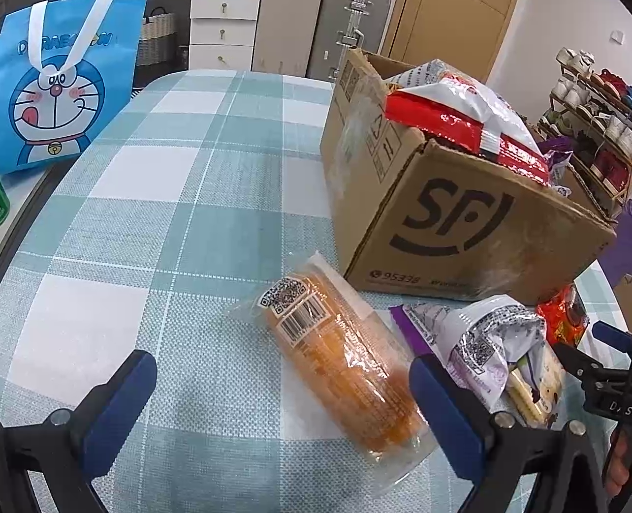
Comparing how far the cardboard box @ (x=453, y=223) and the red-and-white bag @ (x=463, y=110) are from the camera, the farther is the cardboard box.
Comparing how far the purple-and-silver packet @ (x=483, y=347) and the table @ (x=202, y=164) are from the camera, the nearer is the purple-and-silver packet.
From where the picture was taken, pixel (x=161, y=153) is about 23.0 centimetres away.
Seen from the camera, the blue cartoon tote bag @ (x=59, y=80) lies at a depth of 23.7 centimetres.
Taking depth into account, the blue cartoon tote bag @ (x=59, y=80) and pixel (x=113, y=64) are 8.3 centimetres apart.
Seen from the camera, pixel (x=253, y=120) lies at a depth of 29.9 centimetres.
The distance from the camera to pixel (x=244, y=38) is 127.1 centimetres.
